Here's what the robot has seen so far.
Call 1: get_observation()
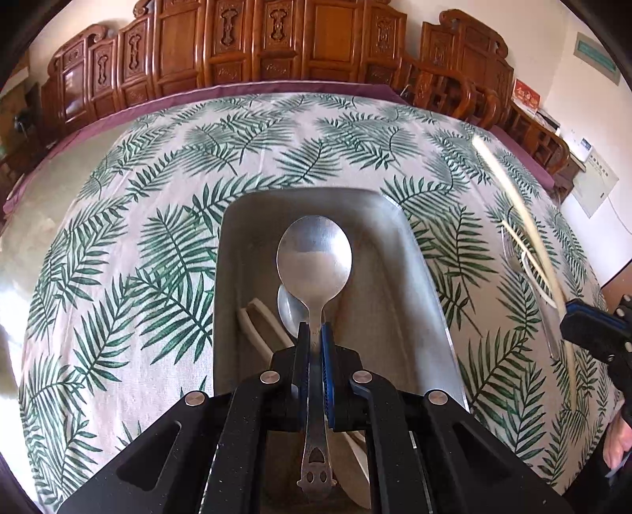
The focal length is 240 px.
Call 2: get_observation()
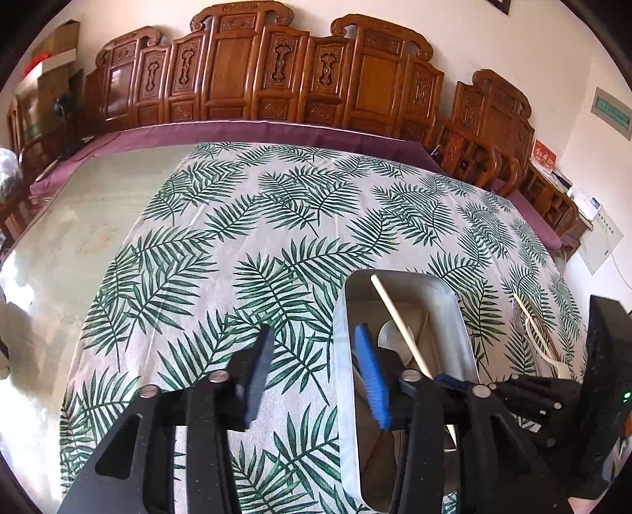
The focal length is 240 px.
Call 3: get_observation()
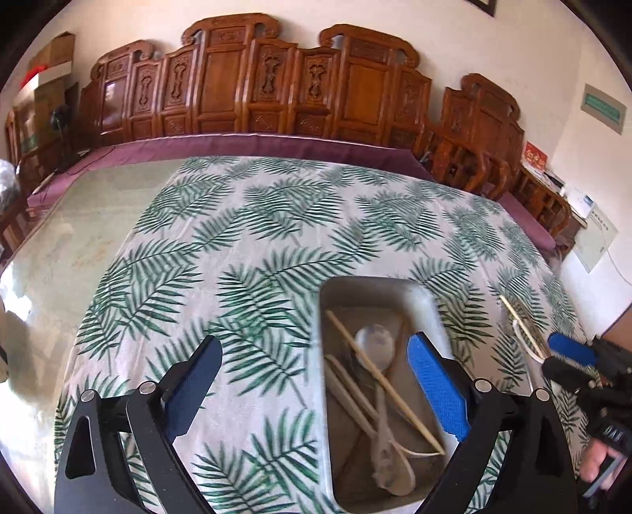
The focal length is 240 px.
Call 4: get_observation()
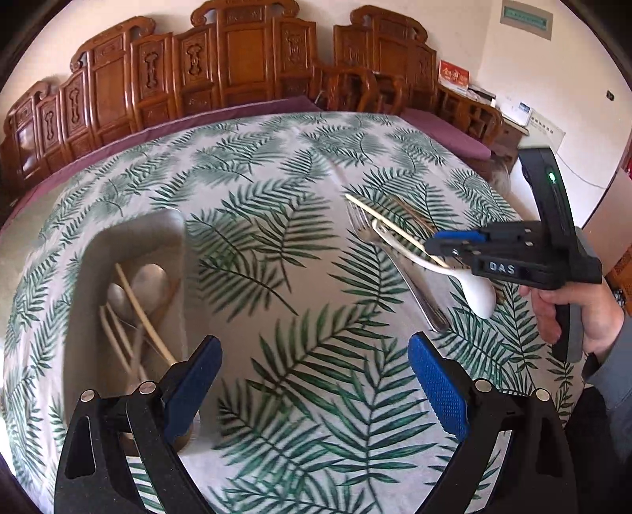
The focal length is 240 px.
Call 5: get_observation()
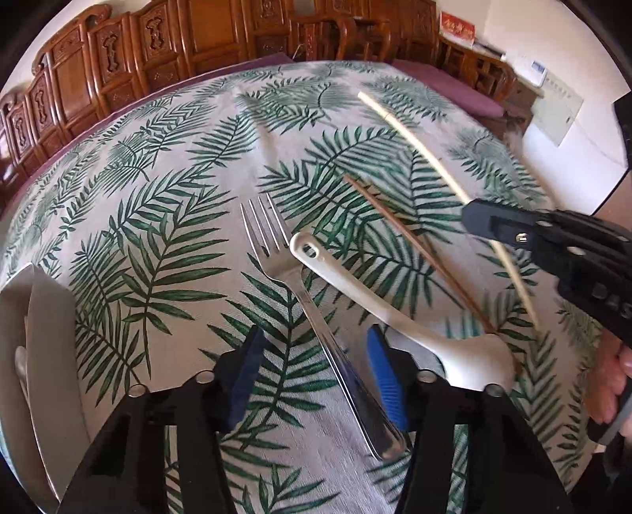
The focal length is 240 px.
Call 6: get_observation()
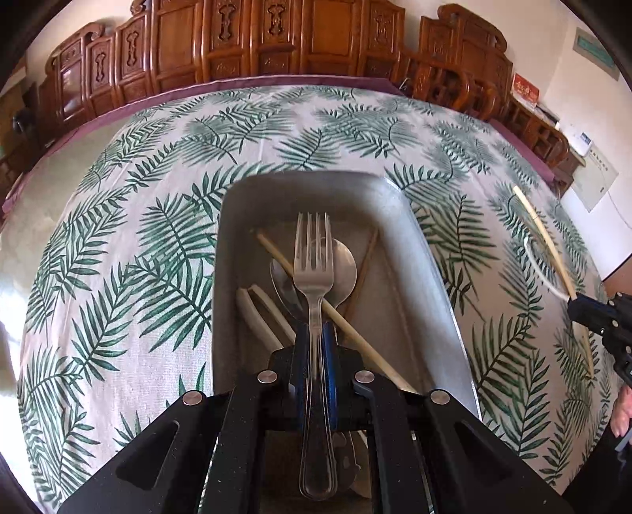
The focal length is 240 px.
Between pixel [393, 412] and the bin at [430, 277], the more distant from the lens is the bin at [430, 277].
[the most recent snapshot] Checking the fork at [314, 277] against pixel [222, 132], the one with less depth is the fork at [314, 277].
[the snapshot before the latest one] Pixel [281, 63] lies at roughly 656 mm from the camera.
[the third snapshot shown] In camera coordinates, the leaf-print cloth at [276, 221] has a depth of 362 mm.
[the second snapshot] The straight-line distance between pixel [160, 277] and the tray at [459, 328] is 325 mm.
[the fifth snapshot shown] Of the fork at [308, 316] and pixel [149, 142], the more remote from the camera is pixel [149, 142].
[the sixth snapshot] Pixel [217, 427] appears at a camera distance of 64 mm.
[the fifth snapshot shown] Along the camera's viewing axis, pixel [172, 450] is 92 mm out.
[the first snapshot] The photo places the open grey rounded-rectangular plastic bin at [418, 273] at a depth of 142 mm.
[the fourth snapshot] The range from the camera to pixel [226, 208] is 281 mm.
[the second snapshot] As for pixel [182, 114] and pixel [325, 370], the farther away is pixel [182, 114].
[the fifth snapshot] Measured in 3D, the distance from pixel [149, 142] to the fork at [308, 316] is 296 mm.
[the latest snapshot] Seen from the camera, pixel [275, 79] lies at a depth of 740 mm.
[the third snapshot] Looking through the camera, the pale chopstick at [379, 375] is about 206 mm away.
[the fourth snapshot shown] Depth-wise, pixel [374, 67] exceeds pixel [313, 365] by 782 mm.
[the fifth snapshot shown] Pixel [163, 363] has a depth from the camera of 117 mm.
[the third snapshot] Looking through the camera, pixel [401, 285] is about 242 mm away.
